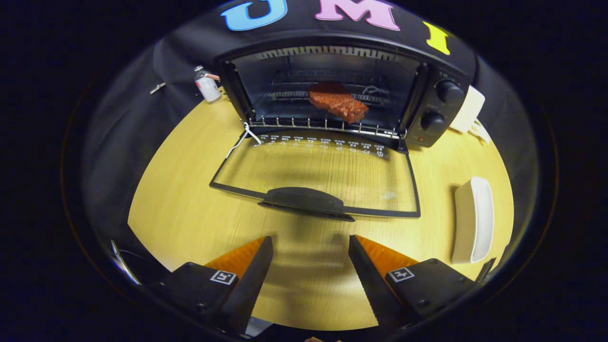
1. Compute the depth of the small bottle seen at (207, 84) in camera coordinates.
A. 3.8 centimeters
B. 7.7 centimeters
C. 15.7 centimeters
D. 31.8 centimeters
D
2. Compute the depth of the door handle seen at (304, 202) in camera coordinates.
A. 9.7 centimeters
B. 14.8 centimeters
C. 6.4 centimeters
B
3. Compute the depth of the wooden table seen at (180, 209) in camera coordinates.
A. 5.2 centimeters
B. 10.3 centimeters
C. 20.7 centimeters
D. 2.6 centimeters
C
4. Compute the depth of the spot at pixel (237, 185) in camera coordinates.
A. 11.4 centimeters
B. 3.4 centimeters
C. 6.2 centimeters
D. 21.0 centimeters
D
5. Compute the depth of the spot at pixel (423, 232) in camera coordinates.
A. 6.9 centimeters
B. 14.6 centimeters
B
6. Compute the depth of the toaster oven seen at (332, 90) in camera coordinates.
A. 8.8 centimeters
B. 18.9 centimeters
B
